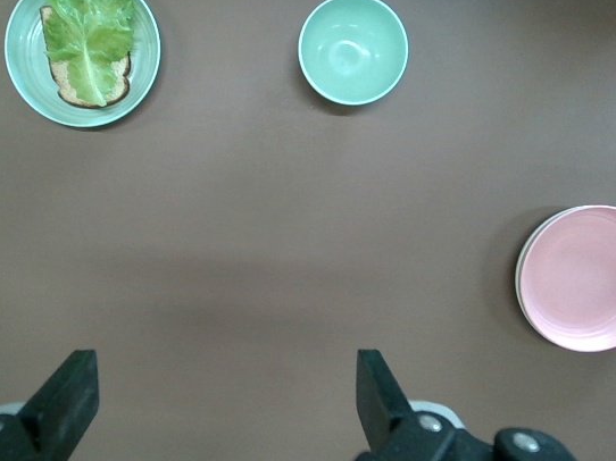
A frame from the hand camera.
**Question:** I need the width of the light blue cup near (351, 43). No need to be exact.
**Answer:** Roughly 13 cm.

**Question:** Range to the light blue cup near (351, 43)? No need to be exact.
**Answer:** The camera is 57 cm from the light blue cup near (351, 43).

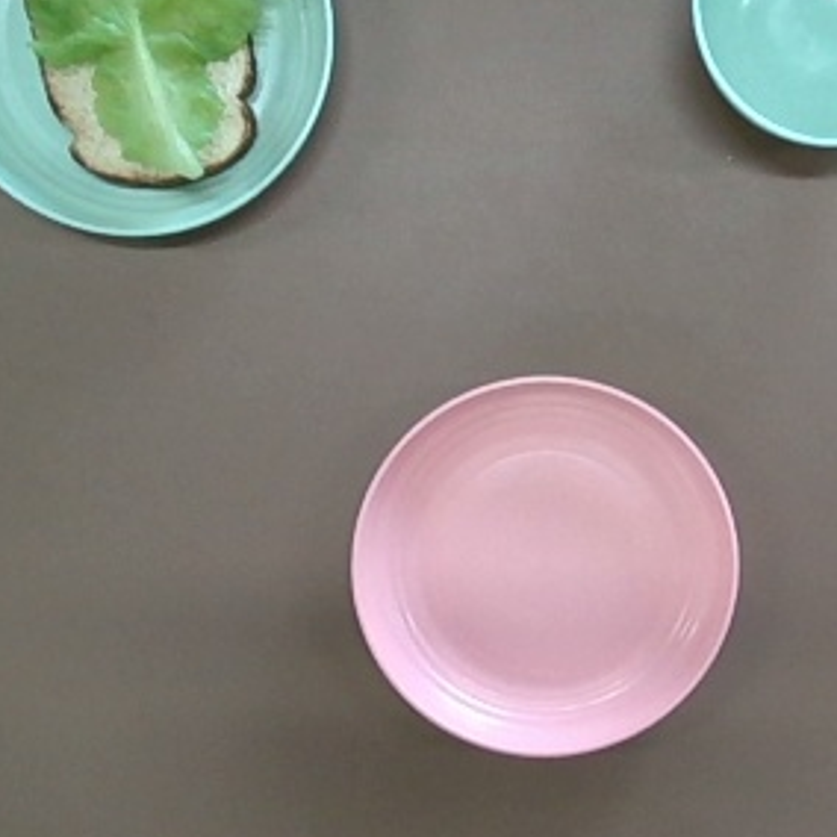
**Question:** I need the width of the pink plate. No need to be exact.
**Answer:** Roughly 20 cm.

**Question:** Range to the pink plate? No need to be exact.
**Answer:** The camera is 61 cm from the pink plate.

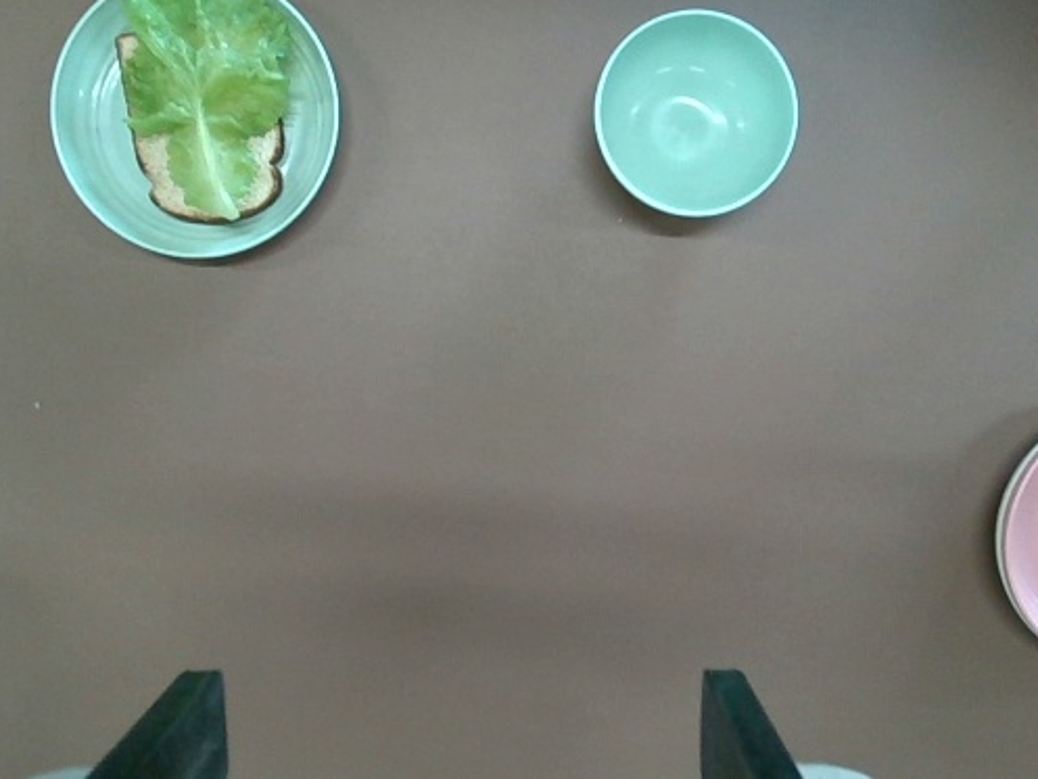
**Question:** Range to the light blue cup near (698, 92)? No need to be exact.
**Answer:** The camera is 56 cm from the light blue cup near (698, 92).

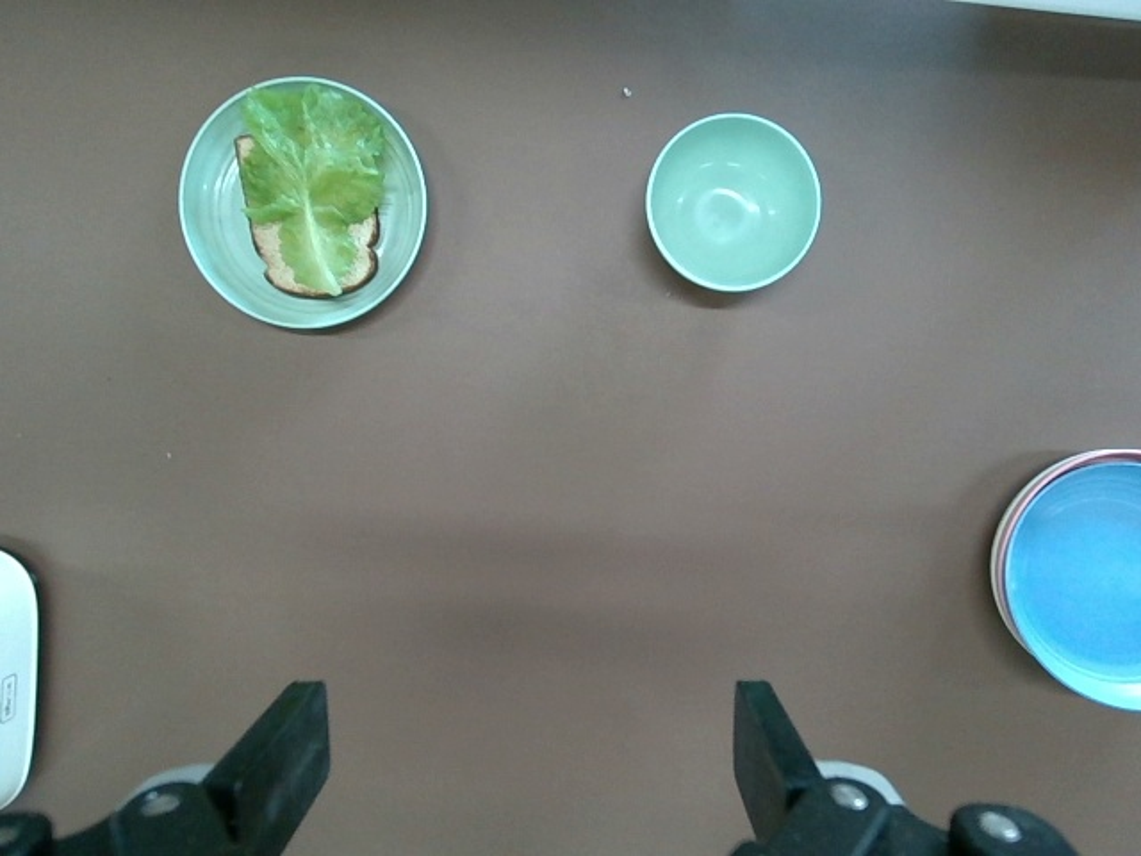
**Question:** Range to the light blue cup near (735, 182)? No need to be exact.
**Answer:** The camera is 56 cm from the light blue cup near (735, 182).

